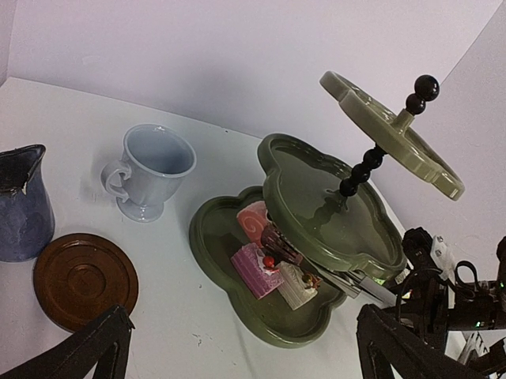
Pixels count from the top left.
Comparing the brown saucer @ (83, 278) with the pink roll cake @ (254, 220), which one lies closer to the fingertips of the gripper?
the brown saucer
Determine which of the dark blue mug and the white cake @ (296, 287) is closer to the gripper's fingertips and name it.
the dark blue mug
Does sliding the dark blue mug across to the purple cake @ (257, 269) bring it closer to the camera or take it farther from the camera?
farther
Given that the brown saucer @ (83, 278) won't move, must the purple cake @ (257, 269) go left or right to reach it?
left
